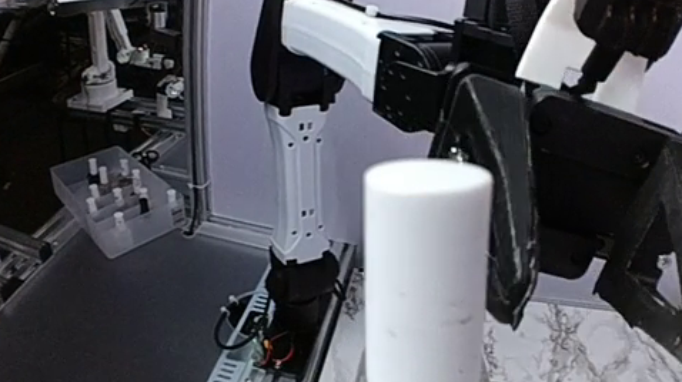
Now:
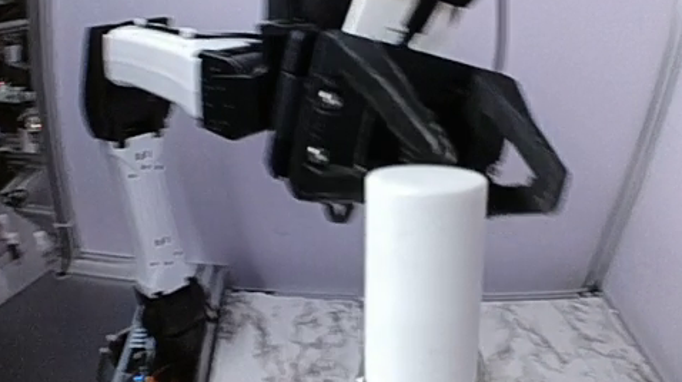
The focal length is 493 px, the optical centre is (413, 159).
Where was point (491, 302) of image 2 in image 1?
[613, 313]
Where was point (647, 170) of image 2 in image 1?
out of view
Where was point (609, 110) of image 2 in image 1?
out of view
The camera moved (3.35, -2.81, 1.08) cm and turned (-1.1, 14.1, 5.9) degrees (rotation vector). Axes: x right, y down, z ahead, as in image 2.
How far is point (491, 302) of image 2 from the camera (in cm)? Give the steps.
Same point in image 1: (613, 313)
Lens distortion: too large to triangulate
Depth ≈ 85.2 cm
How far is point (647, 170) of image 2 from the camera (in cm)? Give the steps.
Same point in image 1: out of view, so can't triangulate
Depth ≈ 81.7 cm
